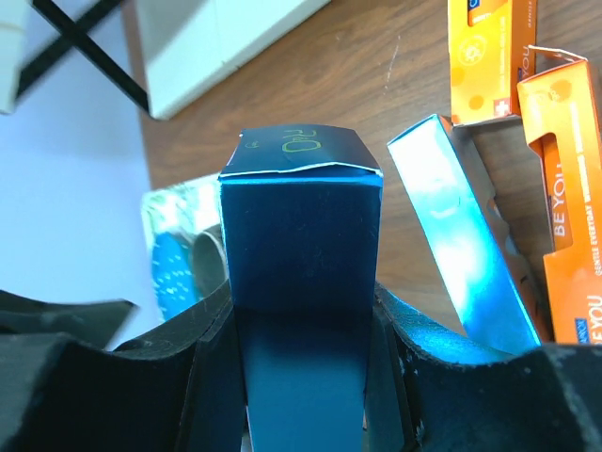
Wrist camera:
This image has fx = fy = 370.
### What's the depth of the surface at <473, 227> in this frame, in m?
0.219 m

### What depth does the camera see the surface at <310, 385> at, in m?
0.113 m

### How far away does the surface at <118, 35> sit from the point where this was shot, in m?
0.719 m

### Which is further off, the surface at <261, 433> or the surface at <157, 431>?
the surface at <261, 433>

